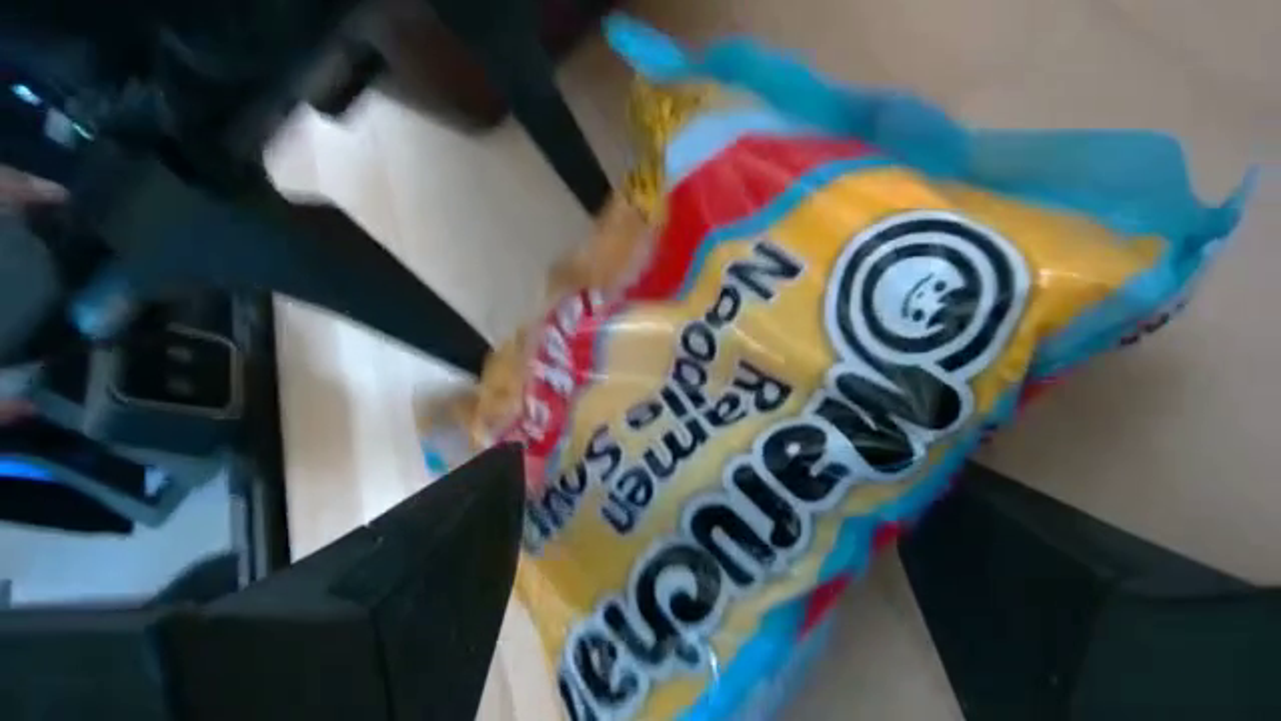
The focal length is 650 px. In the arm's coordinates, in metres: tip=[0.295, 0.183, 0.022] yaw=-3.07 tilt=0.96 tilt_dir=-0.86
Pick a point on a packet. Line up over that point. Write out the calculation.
Packet: pixel (861, 263)
Going straight down, the gripper lands at: (704, 473)
Gap right in the picture ≈ 0.038 m
Gap up in the picture ≈ 0.017 m
Picture right, in the arm's axes = (cos(yaw), sin(yaw)) = (cos(-3.07), sin(-3.07)) = (-0.997, -0.072)
Picture up, in the arm's axes = (-sin(yaw), cos(yaw)) = (0.072, -0.997)
Move = gap right × picture right + gap up × picture up = 0.038 × (-0.997, -0.072) + 0.017 × (0.072, -0.997) = (-0.037, -0.020) m
New position = tip + move = (0.295, 0.183) + (-0.037, -0.020) = (0.258, 0.163) m
Distance to move = √((-0.037)² + (-0.020)²) = 0.042 m
Lined up before moving (within 0.02 m)? 0.042 ≥ 0.02, so no
